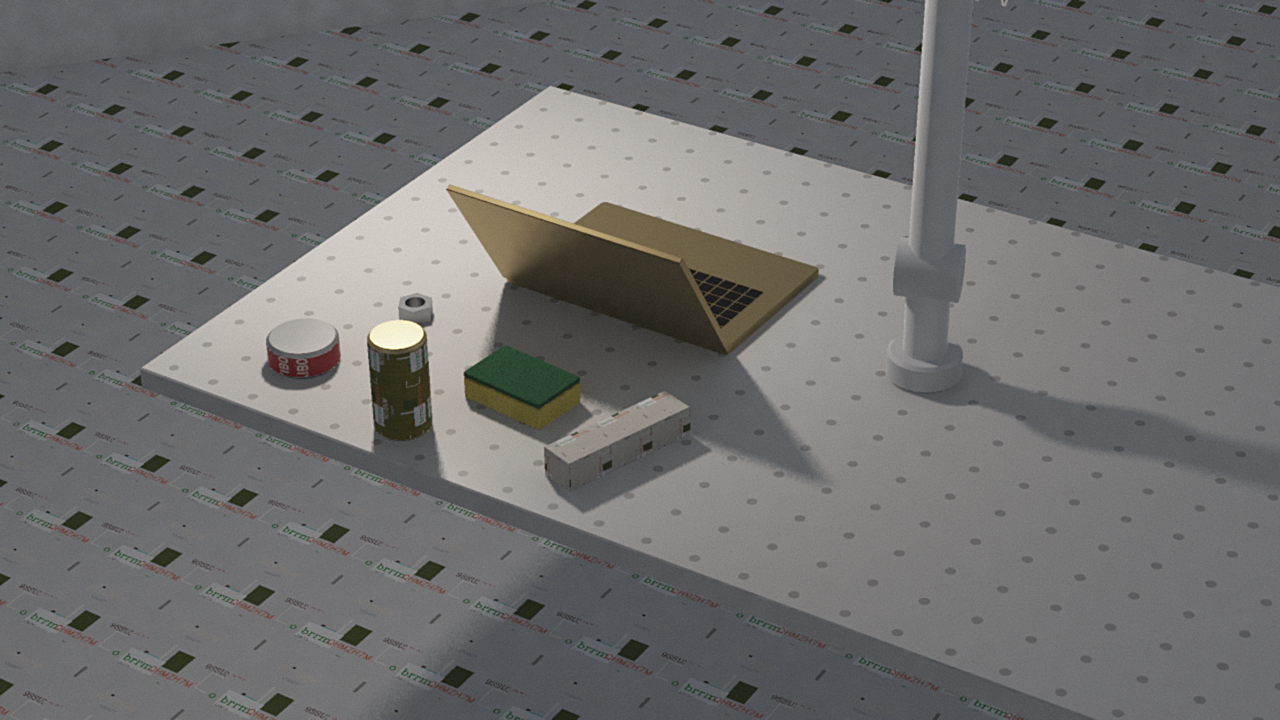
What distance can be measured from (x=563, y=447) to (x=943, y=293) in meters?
0.461

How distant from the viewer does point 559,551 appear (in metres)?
4.119

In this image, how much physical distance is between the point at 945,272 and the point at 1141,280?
1.293 ft

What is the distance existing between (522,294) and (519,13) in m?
2.818

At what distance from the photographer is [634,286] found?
9.688ft

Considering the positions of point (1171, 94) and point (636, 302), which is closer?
point (636, 302)

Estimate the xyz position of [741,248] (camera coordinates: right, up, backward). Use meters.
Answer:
(0.126, 0.139, -3.184)

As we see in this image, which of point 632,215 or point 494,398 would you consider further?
point 632,215

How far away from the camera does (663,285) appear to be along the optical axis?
2.907 meters

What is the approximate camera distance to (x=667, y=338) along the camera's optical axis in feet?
9.944

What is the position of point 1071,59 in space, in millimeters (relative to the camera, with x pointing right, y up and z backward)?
(944, 657, -5607)

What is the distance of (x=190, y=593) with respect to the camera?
13.250ft

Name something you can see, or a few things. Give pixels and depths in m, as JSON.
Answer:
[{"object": "can", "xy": [400, 380], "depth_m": 2.809}, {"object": "sponge", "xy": [522, 387], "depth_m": 2.881}]

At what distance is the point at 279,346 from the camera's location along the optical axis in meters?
2.961

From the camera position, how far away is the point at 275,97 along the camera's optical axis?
5500 mm

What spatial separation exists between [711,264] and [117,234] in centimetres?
216.5

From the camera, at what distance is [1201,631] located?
255.5 centimetres

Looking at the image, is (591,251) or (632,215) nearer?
(591,251)
